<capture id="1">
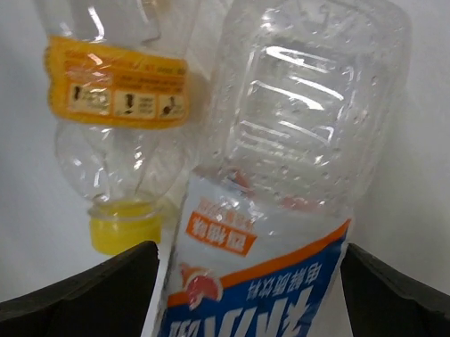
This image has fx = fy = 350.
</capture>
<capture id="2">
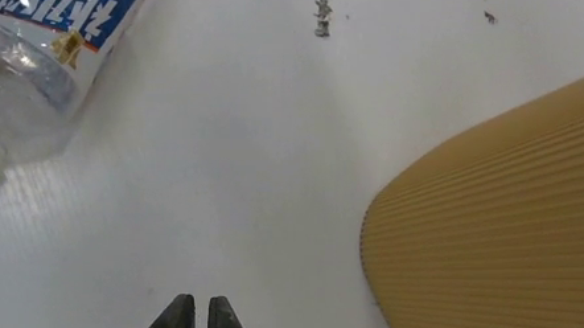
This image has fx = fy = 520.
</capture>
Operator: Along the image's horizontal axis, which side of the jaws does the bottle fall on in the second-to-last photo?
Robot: right
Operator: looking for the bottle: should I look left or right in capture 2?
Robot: left
